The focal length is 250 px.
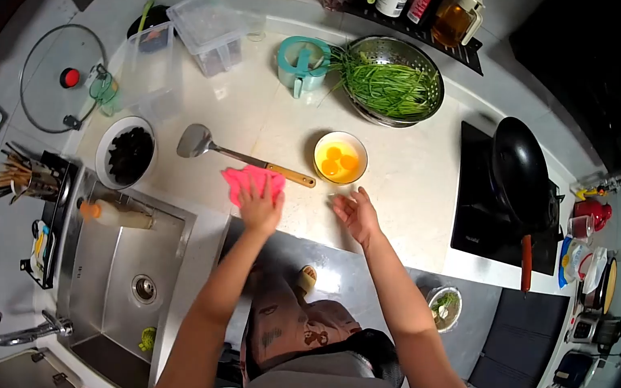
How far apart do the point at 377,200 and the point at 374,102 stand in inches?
10.46

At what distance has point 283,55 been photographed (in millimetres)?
585

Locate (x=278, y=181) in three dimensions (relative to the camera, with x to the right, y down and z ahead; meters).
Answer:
(-0.075, -0.030, 0.586)

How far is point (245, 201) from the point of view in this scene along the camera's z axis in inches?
22.38

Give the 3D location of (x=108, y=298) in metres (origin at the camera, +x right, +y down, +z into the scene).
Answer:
(-0.733, 0.400, 0.630)

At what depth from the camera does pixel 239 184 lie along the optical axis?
582 millimetres

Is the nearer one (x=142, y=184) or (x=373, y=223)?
(x=373, y=223)

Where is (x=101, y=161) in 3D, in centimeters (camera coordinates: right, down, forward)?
(-55.6, -8.4, 48.9)

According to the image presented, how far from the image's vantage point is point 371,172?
2.083 ft

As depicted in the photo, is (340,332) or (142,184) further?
(142,184)

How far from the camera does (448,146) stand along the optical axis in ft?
2.287

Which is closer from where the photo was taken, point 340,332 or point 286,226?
point 340,332

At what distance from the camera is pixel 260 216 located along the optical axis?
53.2cm

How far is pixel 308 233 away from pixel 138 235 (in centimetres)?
62.0

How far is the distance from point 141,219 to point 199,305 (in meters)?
0.517

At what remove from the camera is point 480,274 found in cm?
62.8

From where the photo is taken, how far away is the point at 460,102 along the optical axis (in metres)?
0.739

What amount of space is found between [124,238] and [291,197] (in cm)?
65.8

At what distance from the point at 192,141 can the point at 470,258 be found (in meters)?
0.873

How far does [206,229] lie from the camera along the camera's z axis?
0.553m

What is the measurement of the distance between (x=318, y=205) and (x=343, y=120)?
9.82 inches
